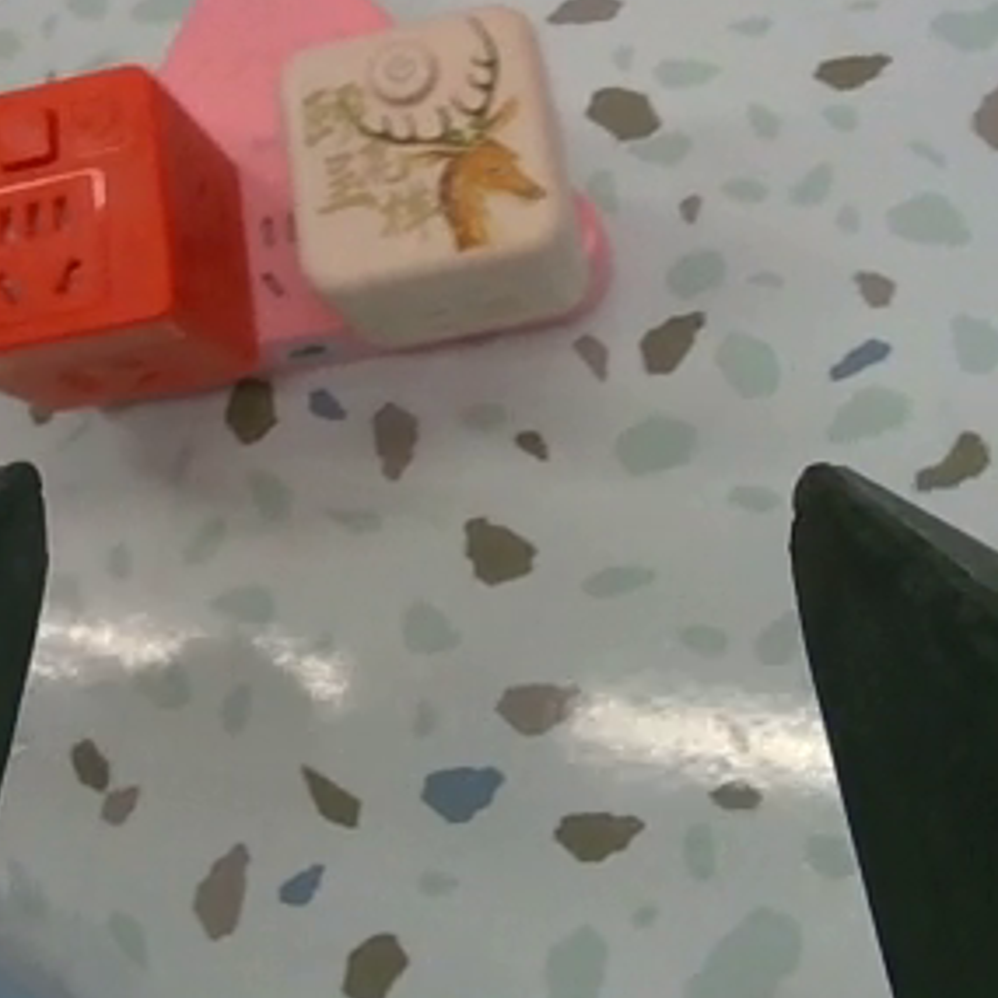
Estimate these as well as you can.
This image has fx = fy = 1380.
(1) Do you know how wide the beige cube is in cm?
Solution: Roughly 5.6 centimetres.
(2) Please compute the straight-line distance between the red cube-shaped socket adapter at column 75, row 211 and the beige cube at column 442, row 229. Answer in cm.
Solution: My estimate is 7.9 centimetres.
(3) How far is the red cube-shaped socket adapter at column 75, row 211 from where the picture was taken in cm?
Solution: About 29.2 centimetres from the camera.
